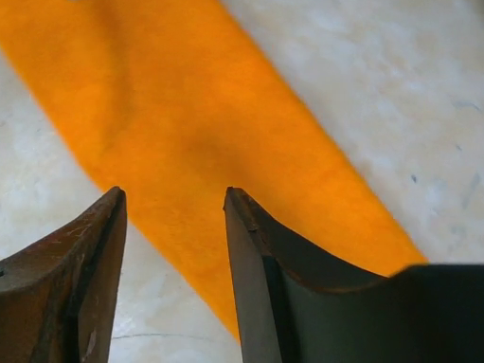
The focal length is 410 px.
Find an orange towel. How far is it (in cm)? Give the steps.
Position in the image: (181, 120)
Endpoints: (73, 151), (235, 22)
Size in pixels = √((235 − 73)² + (151 − 22)²) = 207 px
Actual size ≈ 12.5 cm
Depth = focal length × actual size ÷ size in pixels = 410 × 12.5 ÷ 207 = 24.8 cm
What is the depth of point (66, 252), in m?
0.09
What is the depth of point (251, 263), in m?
0.10
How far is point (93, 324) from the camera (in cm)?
9.4
